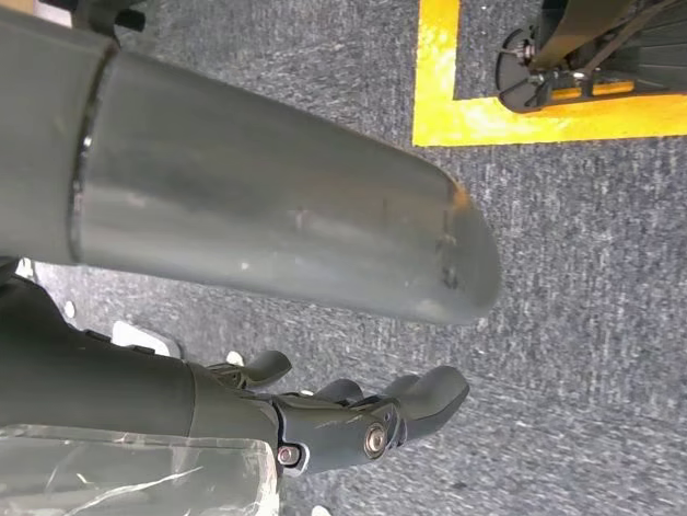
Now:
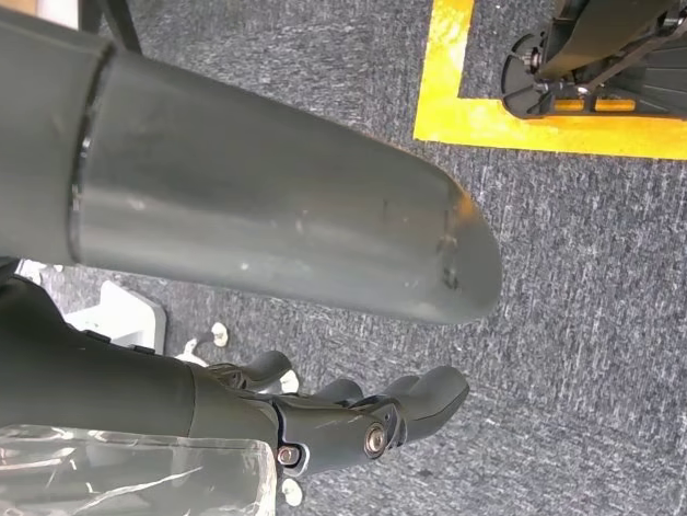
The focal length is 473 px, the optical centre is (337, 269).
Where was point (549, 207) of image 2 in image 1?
[558, 197]
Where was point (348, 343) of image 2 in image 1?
[366, 358]
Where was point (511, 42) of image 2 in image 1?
[501, 39]
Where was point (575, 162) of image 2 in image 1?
[579, 150]
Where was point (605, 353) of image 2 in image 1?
[634, 340]
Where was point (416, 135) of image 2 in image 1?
[415, 141]
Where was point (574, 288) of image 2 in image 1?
[593, 277]
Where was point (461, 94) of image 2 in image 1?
[456, 97]
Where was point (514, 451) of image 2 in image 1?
[550, 453]
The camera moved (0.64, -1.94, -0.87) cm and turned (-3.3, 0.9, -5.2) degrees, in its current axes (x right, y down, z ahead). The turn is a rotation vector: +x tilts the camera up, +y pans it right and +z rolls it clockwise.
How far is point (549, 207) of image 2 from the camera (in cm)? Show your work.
Same point in image 1: (558, 197)
Lens distortion: small
With the camera's turn undone = (558, 197) rotated by (3.3, -0.9, 5.2) degrees = (558, 190)
Disparity in y = 190 - 207 = -17 px
Pixels from centre = 190 - 269 = -79 px
Depth = (focal length × move down - pixels from centre × move ahead) / disparity = (473 × (-1.94) - (-79) × (-0.87)) / (-17) = (-917.62 - 68.73) / (-17) = -986.35 / (-17) = 58.0 cm
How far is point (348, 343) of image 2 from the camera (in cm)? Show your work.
Same point in image 1: (366, 358)
Lens distortion: small
With the camera's turn undone = (366, 358) rotated by (3.3, -0.9, 5.2) degrees = (351, 332)
Disparity in y = 332 - 343 = -11 px
Pixels from centre = 332 - 269 = 63 px
Depth = (focal length × move down - pixels from centre × move ahead) / disparity = (473 × (-1.94) - 63 × (-0.87)) / (-11) = (-917.62 - (-54.81)) / (-11) = -862.81 / (-11) = 78.4 cm
